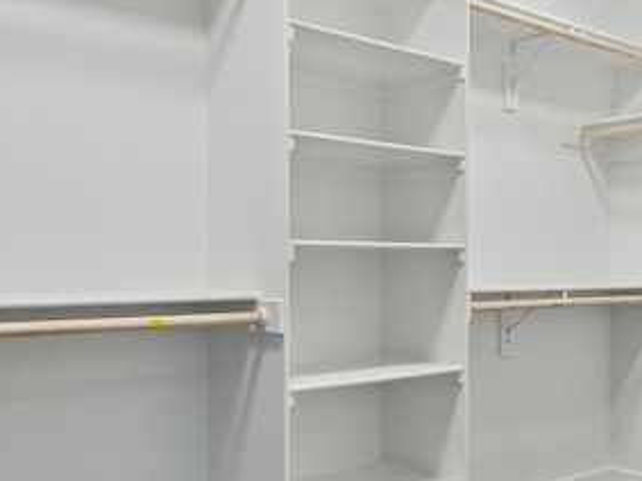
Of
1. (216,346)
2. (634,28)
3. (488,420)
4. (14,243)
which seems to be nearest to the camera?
(14,243)

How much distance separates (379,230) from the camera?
2.93m

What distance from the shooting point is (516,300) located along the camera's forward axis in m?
3.21

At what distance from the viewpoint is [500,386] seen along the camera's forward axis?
337 centimetres

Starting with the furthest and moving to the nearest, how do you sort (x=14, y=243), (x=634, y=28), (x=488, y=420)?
(x=634, y=28)
(x=488, y=420)
(x=14, y=243)

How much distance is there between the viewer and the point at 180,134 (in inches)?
93.0

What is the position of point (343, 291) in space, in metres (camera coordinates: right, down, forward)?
(0.07, 0.18, 2.82)

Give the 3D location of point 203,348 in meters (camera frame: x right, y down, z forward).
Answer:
(-0.37, 0.33, 2.42)

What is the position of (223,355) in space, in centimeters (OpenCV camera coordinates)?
(-30, 34, 237)

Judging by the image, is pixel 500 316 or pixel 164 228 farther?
pixel 500 316

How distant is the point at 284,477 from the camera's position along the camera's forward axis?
7.07ft

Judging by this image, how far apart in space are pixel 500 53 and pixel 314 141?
141cm

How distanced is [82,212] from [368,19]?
1.33 meters

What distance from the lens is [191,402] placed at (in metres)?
2.40

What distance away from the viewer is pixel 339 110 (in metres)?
2.78

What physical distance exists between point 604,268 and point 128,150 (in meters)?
2.52

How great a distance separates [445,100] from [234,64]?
0.77 metres

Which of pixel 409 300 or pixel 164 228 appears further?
pixel 409 300

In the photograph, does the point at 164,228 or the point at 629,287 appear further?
the point at 629,287

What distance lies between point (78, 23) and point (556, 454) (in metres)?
2.74

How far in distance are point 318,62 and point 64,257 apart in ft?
3.42

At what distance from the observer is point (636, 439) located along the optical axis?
3.82 metres

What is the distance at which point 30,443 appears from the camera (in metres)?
2.06
